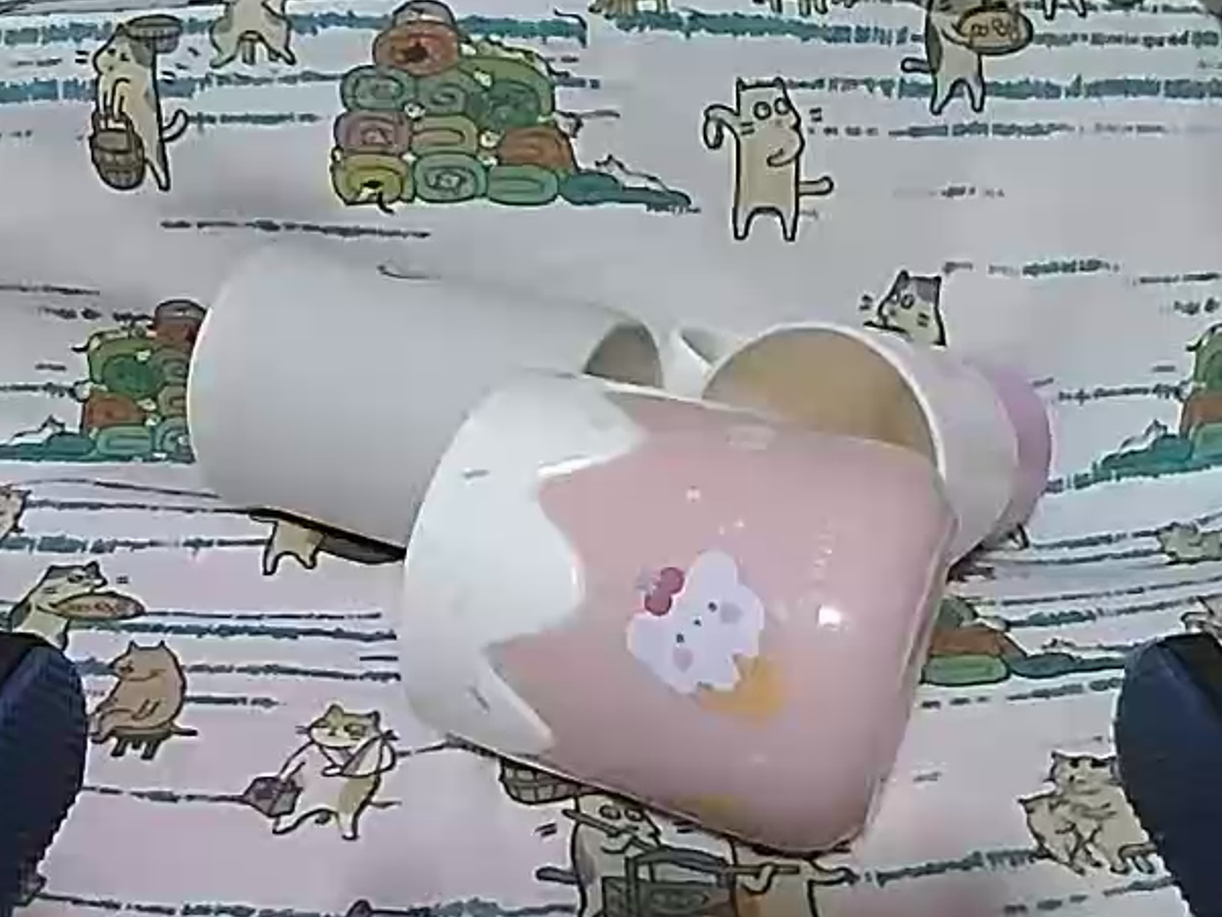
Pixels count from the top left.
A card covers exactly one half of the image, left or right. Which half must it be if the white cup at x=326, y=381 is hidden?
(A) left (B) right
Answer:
(A) left
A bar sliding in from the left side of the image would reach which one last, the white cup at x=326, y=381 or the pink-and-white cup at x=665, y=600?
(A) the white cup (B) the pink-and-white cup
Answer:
(B) the pink-and-white cup
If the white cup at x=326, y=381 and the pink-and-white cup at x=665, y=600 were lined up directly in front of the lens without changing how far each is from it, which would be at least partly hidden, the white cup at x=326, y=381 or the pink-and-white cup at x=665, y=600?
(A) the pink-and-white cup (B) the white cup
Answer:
(B) the white cup
